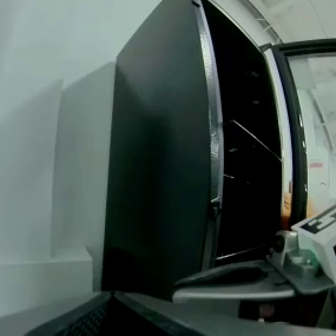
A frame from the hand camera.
The camera sees the spot at pixel (40, 200) at a depth of 329 millimetres.
The actual distance between the fridge @ (158, 141) and the spot at pixel (169, 131) is close to 32 millimetres.
The camera sees the fridge @ (158, 141) at a depth of 363 millimetres.
